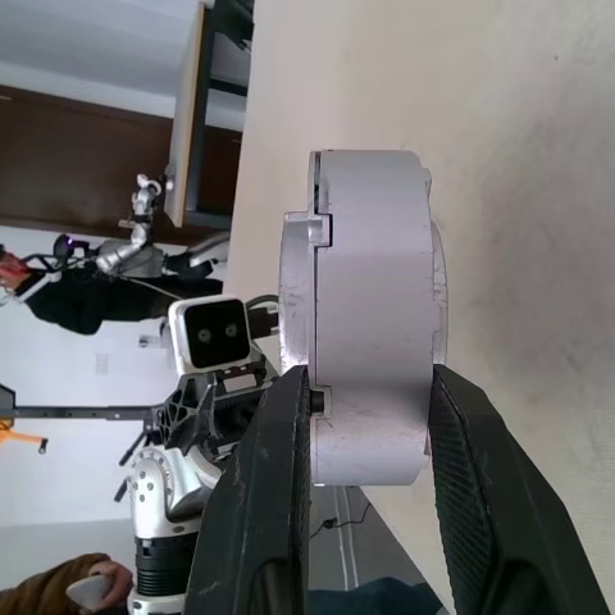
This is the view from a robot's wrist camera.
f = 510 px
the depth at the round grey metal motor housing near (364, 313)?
The round grey metal motor housing near (364, 313) lies at roughly 0.092 m from the camera.

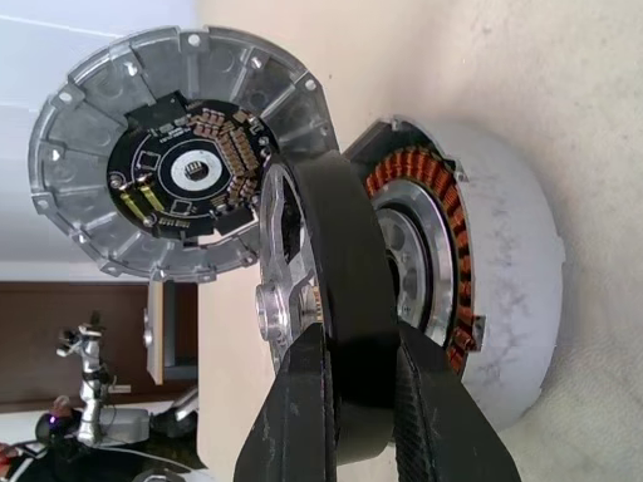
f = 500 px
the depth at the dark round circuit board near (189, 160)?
The dark round circuit board near (189, 160) lies at roughly 0.152 m from the camera.

